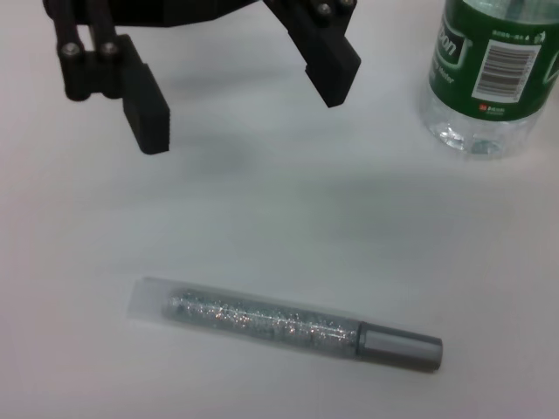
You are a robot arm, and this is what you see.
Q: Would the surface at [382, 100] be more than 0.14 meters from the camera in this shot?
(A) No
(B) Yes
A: (B)
